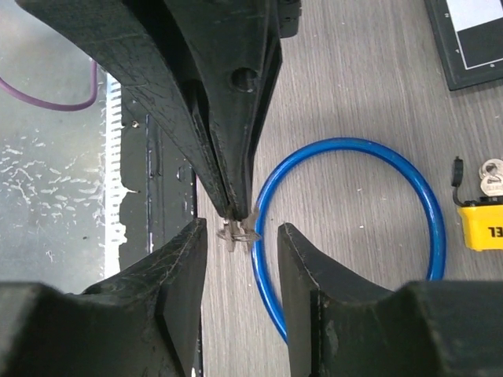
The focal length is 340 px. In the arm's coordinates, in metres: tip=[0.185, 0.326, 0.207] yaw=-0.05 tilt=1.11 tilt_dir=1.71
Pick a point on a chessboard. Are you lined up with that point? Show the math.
Chessboard: pixel (502, 38)
Going straight down, the gripper lands at: (249, 229)
Offset right in the image ≈ 0.163 m
Offset up in the image ≈ 0.161 m
Image right, in the arm's axes = (cos(yaw), sin(yaw)) = (cos(-0.05), sin(-0.05)) = (0.999, -0.050)
Image up, in the arm's axes = (-sin(yaw), cos(yaw)) = (0.050, 0.999)
Move = offset right × image right + offset up × image up = 0.163 × (0.999, -0.050) + 0.161 × (0.050, 0.999) = (0.171, 0.153) m
Goal = tip + move = (0.185, 0.326) + (0.171, 0.153) = (0.356, 0.479) m
Length of the move = √(0.171² + 0.153²) = 0.229 m
Lined up (within 0.02 m)? 0.229 ≥ 0.02, so no
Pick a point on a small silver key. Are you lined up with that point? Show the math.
Small silver key: pixel (495, 184)
Going straight down, the gripper lands at: (249, 229)
Offset right in the image ≈ 0.146 m
Offset up in the image ≈ 0.042 m
Image right, in the arm's axes = (cos(yaw), sin(yaw)) = (cos(-0.05), sin(-0.05)) = (0.999, -0.050)
Image up, in the arm's axes = (-sin(yaw), cos(yaw)) = (0.050, 0.999)
Move = offset right × image right + offset up × image up = 0.146 × (0.999, -0.050) + 0.042 × (0.050, 0.999) = (0.148, 0.035) m
Goal = tip + move = (0.185, 0.326) + (0.148, 0.035) = (0.333, 0.361) m
Length of the move = √(0.148² + 0.035²) = 0.152 m
Lined up (within 0.02 m)? 0.152 ≥ 0.02, so no
